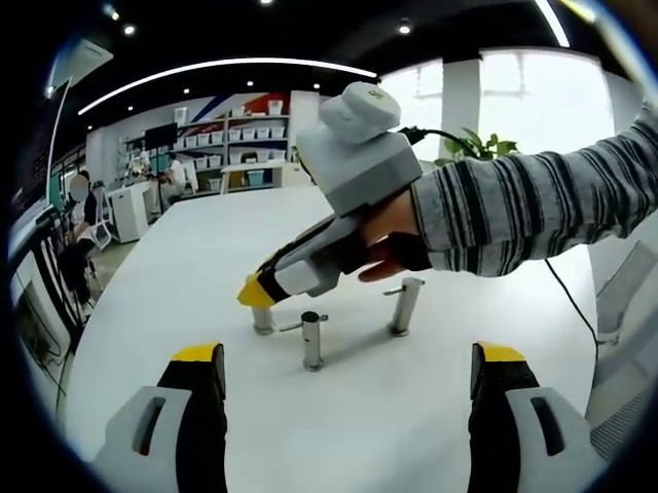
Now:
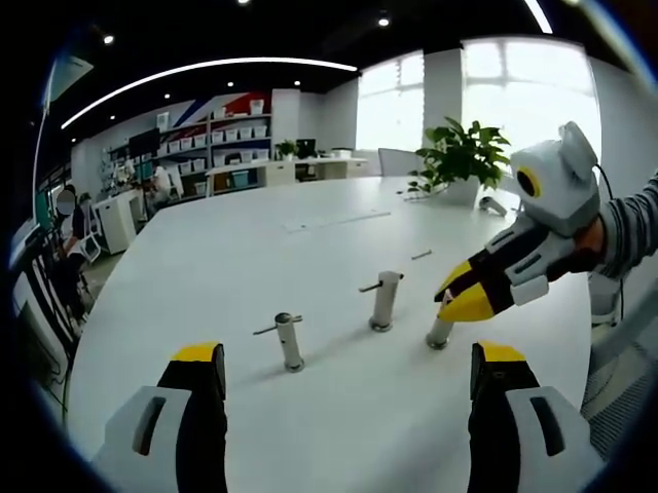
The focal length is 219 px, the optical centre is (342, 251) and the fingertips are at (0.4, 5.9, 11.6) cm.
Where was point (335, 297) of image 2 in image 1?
[359, 299]
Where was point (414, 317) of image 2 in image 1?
[434, 324]
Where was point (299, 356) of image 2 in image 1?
[319, 356]
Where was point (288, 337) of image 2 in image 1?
[312, 336]
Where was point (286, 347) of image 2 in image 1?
[309, 346]
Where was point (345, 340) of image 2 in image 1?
[365, 342]
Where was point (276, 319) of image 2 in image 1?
[302, 318]
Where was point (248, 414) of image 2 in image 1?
[259, 410]
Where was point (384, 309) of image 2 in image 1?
[404, 314]
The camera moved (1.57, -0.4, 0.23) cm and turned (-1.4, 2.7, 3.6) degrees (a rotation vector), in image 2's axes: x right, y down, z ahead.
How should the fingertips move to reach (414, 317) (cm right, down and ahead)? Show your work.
Same point in image 1: (434, 324)
Lens distortion: too large to triangulate
Estimated depth ≈ 23.7 cm
Right of the camera ≈ 8.4 cm
Down from the camera ≈ 7.7 cm
From the fingertips = (right, down, depth) - fingertips = (8.4, 7.7, 23.7) - (0.4, 5.9, 11.6) = (8.0, 1.8, 12.1) cm
Would closing now pinch that exact spot? no
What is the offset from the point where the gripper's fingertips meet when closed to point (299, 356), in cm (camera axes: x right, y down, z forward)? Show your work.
Same point in image 1: (319, 356)
Lens distortion: too large to triangulate
Estimated depth ≈ 17.2 cm
Right of the camera ≈ -3.7 cm
Down from the camera ≈ 9.2 cm
From the fingertips = (right, down, depth) - fingertips = (-3.7, 9.2, 17.2) - (0.4, 5.9, 11.6) = (-4.1, 3.3, 5.6) cm
Would closing now pinch that exact spot? no
